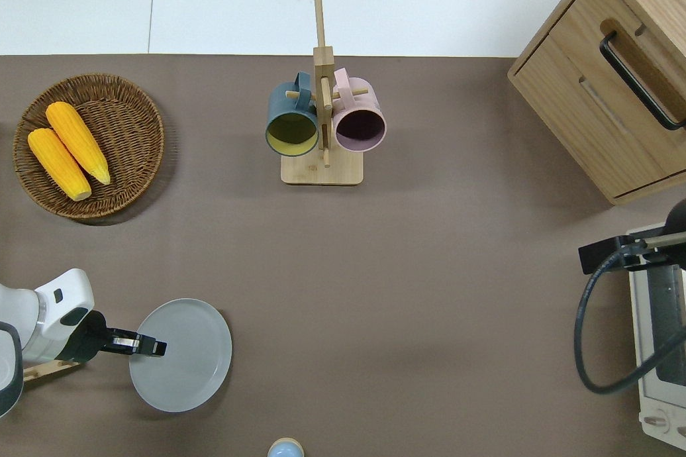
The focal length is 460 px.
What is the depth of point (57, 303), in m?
0.579
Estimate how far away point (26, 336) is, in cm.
55.0
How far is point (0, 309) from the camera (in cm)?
52.7
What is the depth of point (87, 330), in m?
0.622
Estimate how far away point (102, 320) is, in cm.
65.1
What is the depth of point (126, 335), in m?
0.672
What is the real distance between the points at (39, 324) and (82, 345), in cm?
7.1
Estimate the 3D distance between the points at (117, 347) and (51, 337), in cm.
10.1
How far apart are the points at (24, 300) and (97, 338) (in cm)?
10.8
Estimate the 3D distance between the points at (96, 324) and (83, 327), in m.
0.021
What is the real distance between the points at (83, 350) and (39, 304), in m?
0.089
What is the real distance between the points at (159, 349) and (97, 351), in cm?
11.5
